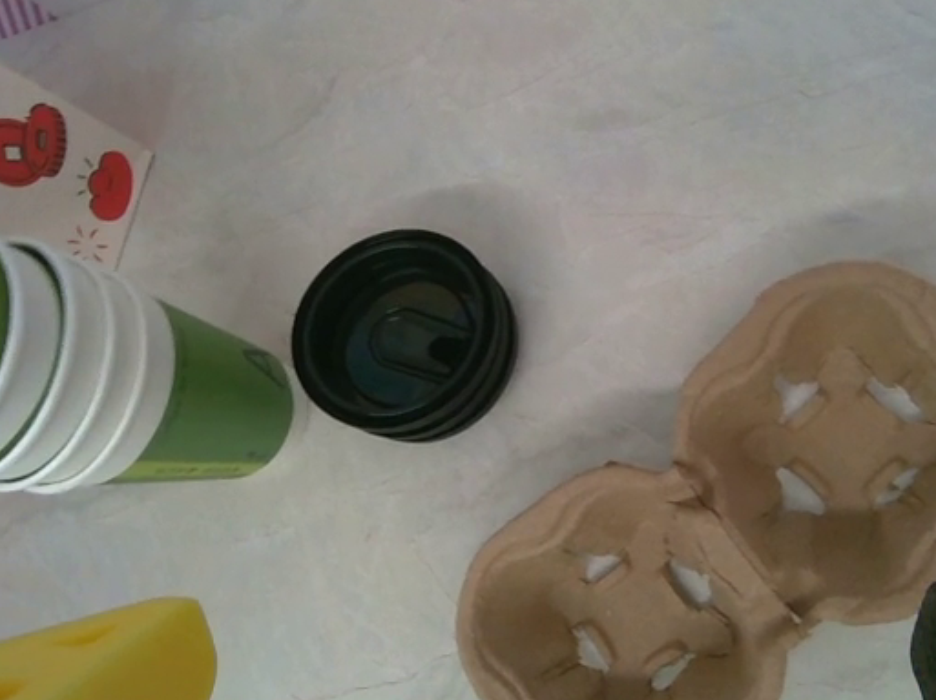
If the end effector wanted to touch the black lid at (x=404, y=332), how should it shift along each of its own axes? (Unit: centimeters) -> 7.1 cm to the left, 5.9 cm down, 22.8 cm forward
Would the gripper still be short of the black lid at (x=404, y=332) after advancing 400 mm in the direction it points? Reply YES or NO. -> NO
